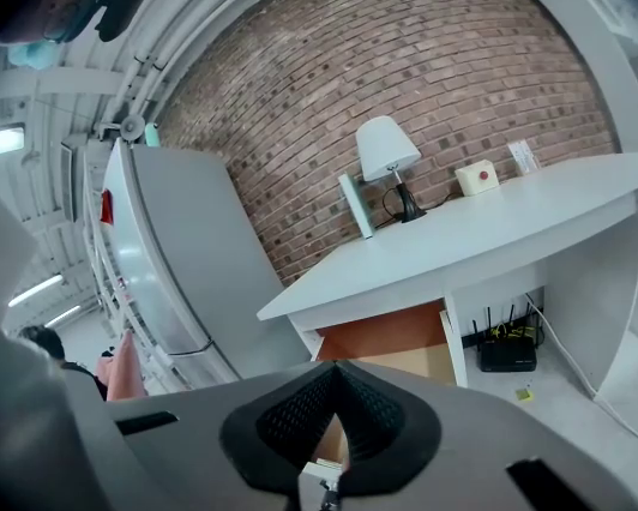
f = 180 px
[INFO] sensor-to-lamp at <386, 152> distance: 45.7 cm
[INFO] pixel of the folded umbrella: not in frame
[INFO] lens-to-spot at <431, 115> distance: 51.9 cm
